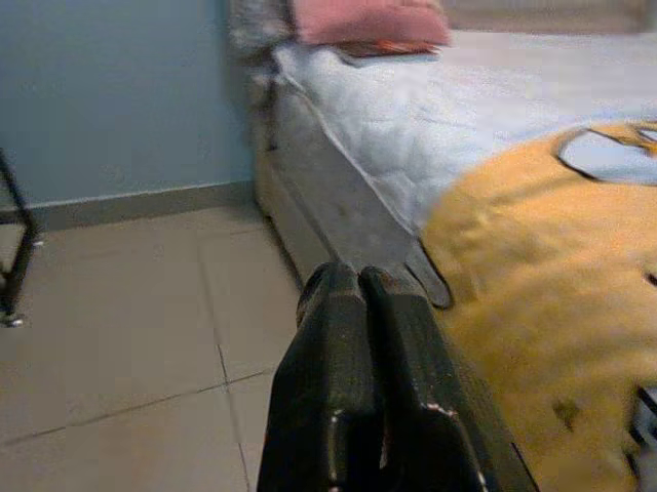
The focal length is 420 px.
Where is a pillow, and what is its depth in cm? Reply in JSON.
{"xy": [324, 21], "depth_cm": 90.5}
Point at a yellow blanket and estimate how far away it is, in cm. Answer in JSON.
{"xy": [541, 246], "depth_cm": 38.7}
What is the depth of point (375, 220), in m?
0.651
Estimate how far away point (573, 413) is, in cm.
32.6
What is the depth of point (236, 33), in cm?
101.0
